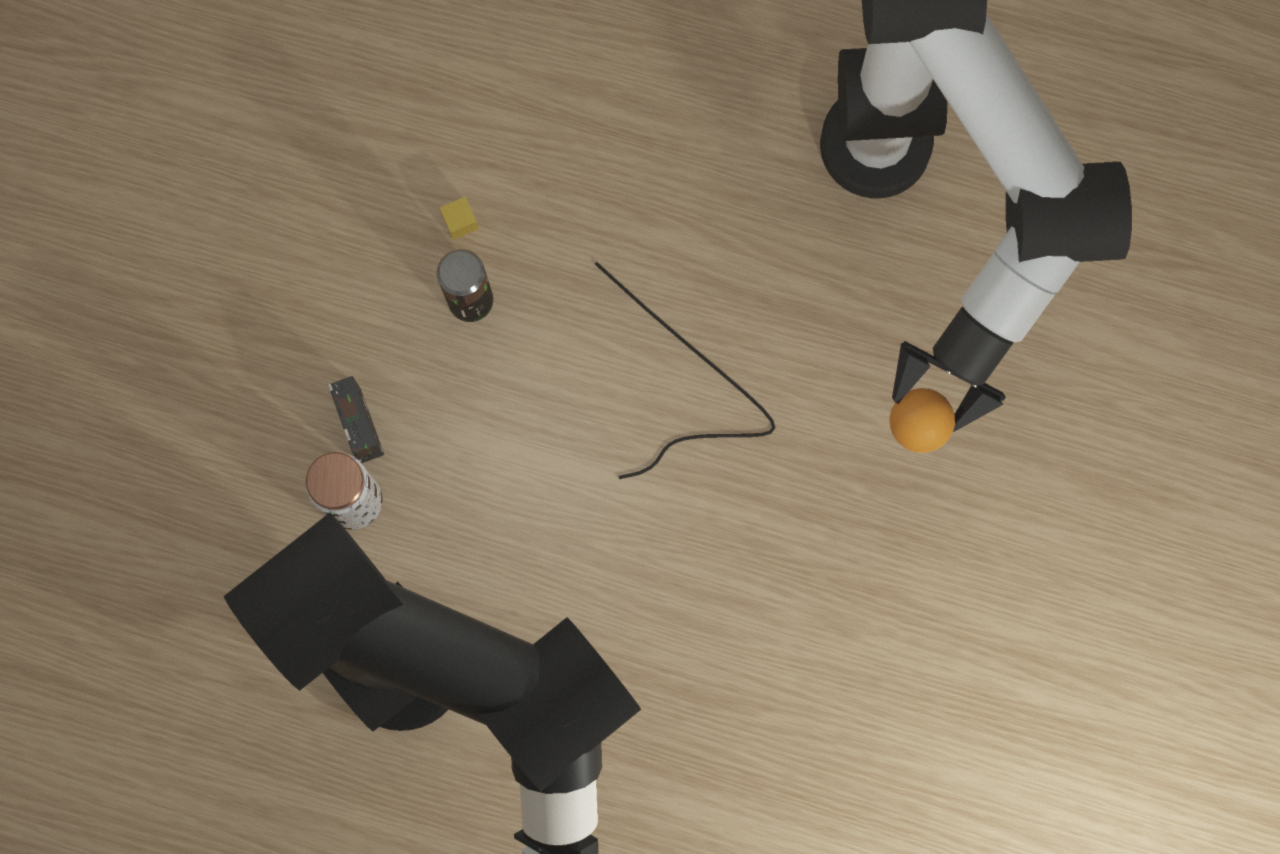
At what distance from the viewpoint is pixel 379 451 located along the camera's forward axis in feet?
8.12

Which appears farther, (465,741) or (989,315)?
(465,741)

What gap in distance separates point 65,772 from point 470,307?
0.69 metres

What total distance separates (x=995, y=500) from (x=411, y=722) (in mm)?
702

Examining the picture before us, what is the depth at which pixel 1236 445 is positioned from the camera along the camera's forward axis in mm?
2495

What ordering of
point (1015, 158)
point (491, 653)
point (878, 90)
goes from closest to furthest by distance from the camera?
point (491, 653) < point (1015, 158) < point (878, 90)

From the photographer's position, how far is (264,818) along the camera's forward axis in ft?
7.97

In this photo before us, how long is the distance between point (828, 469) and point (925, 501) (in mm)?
116

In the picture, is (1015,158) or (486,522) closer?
(1015,158)

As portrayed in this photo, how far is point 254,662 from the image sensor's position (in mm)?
2461

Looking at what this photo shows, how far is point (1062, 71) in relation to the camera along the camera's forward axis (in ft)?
8.46

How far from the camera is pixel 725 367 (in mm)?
2518

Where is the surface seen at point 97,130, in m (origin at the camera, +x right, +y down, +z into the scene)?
(-0.639, -0.349, 2.578)

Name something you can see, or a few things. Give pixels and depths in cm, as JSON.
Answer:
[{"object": "box", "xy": [356, 419], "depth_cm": 244.1}, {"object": "cube", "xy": [459, 218], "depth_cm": 252.0}]

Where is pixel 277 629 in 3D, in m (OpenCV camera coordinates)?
(-0.310, 0.173, 1.872)

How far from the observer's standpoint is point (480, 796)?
2.43 meters

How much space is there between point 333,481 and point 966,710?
74.5 cm

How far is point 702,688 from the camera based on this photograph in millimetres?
2451
